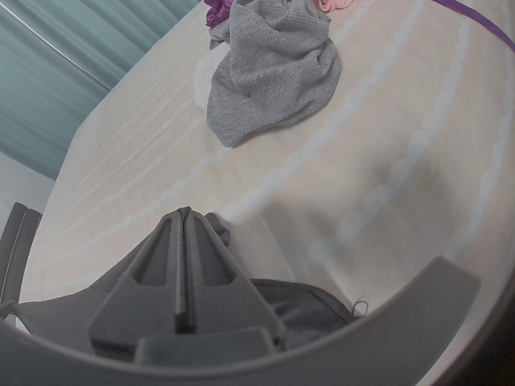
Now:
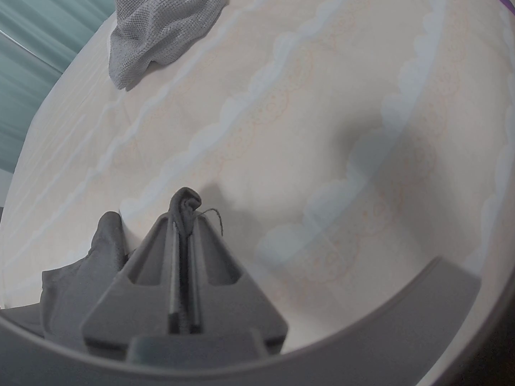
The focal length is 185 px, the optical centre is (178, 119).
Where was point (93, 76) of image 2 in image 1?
[164, 109]
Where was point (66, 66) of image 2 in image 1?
[114, 83]
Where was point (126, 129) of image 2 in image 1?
[245, 197]
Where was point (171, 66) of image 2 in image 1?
[294, 134]
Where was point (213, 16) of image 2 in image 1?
[335, 84]
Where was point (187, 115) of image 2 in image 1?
[328, 199]
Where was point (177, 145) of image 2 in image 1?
[320, 229]
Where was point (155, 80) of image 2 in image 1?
[274, 146]
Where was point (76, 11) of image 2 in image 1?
[126, 30]
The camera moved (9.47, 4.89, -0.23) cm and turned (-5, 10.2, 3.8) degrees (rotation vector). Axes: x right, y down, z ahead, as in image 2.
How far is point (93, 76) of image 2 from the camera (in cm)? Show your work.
Match in image 1: (164, 109)
Lens distortion: too large to triangulate
Depth by eye ~ 41.4 cm
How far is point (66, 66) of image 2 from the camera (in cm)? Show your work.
Match in image 1: (114, 83)
Lens distortion: too large to triangulate
Depth by eye ~ 132.5 cm
